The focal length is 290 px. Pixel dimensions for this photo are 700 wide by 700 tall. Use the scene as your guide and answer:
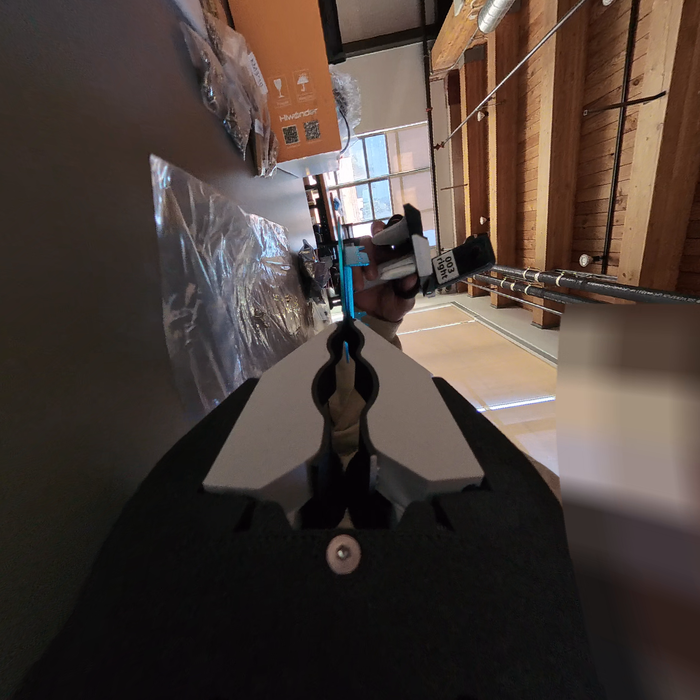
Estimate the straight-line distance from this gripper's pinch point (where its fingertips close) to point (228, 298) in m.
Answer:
0.073

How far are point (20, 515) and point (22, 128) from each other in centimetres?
9.0

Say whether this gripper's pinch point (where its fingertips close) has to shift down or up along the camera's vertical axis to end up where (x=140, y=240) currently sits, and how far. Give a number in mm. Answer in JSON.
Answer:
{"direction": "up", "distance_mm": 26}

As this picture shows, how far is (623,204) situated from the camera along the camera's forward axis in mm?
2770

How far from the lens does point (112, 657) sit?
0.039 m

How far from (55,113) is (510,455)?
0.501ft

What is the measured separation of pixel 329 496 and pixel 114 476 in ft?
0.573

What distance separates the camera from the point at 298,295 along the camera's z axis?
0.380 m

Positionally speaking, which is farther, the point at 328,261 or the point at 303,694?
the point at 328,261

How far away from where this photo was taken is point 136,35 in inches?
4.97

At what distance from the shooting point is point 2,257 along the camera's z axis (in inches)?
2.52

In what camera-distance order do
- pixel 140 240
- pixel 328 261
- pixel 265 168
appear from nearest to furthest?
pixel 140 240 → pixel 265 168 → pixel 328 261

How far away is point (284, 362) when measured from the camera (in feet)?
0.335

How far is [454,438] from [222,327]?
12.8cm

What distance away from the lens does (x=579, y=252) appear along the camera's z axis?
340.0 cm

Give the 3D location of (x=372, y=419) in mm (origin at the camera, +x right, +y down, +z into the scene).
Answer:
(6, 19, 80)

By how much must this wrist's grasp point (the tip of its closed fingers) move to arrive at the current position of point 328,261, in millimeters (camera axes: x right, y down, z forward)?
(-41, -157, 416)

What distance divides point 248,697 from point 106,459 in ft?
0.231

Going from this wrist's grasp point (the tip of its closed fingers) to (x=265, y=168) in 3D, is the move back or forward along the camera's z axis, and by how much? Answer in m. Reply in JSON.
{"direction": "forward", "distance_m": 0.139}

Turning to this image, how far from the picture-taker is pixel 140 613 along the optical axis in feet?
0.141

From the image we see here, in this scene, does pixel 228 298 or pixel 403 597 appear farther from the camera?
pixel 228 298

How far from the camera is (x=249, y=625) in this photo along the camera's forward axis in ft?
0.138

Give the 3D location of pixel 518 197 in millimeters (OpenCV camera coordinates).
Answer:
(2495, -2262, 4355)

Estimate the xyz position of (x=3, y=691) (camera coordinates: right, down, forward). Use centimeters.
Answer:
(-6.2, 6.1, 5.3)

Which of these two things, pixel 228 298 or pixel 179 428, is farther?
pixel 228 298

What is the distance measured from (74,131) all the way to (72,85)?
0.015 m

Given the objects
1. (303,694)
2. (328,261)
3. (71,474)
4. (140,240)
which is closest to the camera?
(303,694)
